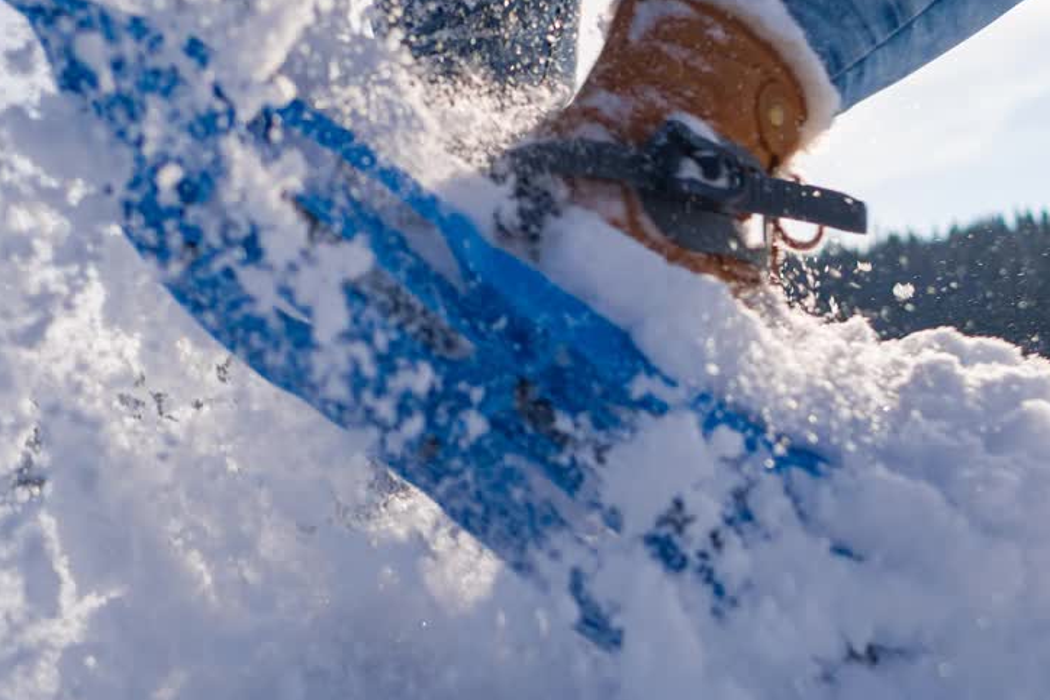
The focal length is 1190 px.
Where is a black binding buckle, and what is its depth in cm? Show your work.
Position in the image: (695, 186)
Edges: (509, 152), (866, 226)
Span in the image = sqrt((866 - 509)^2 + (226 - 152)^2) = 365 px
Actual span ≈ 18.2 cm
Distance from the camera = focal length * actual span / span in the image = 1190 * 18.2 / 365 = 59.3 cm
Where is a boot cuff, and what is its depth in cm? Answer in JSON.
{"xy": [754, 16], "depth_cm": 60.4}
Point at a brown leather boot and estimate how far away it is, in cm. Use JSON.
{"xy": [701, 87], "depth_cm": 60.8}
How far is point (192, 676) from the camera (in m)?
0.493
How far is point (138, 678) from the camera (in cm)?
49.0
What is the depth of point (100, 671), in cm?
48.8
